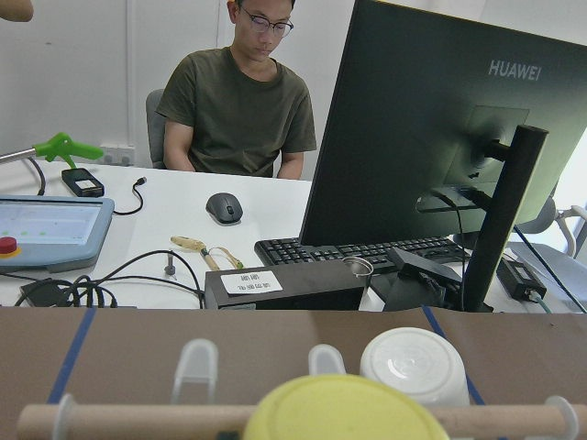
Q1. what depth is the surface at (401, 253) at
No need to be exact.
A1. approx. 76 cm

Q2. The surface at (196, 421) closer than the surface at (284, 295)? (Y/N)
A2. Y

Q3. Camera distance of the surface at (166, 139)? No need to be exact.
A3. approx. 134 cm

